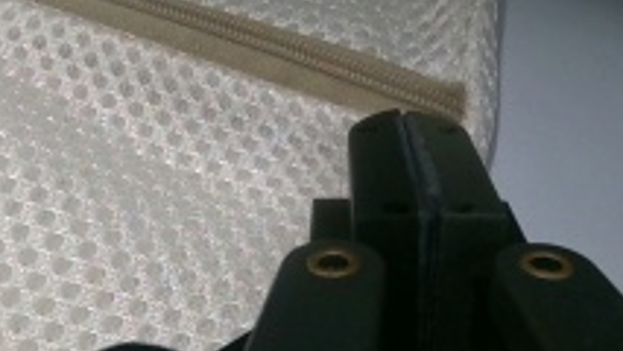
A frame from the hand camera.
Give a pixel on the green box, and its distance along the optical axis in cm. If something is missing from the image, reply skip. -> skip
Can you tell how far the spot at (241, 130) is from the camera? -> around 11.0 cm
